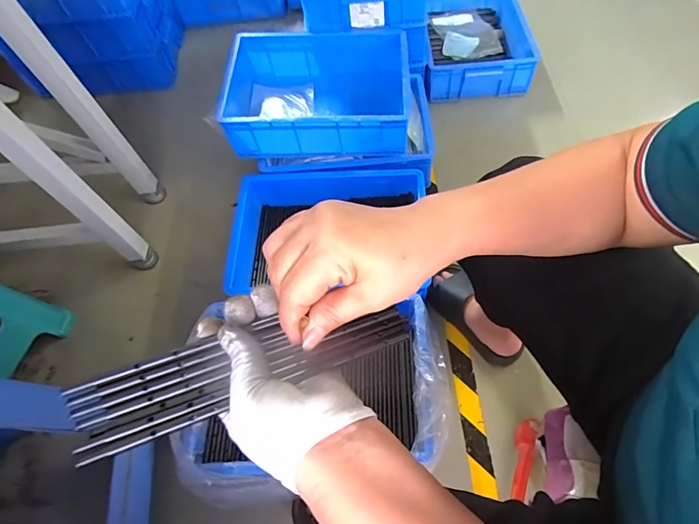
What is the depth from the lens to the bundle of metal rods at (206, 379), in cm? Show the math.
Edge pixels: (74, 428), (393, 307)
Actual size parallel to the image plane ~ 24.0 cm
Apparent size = sqrt((393 - 74)**2 + (428 - 307)**2) = 341 px
Focal length ~ 400 px
Depth = focal length * actual size / apparent size = 400 * 24.0 / 341 = 28.2 cm
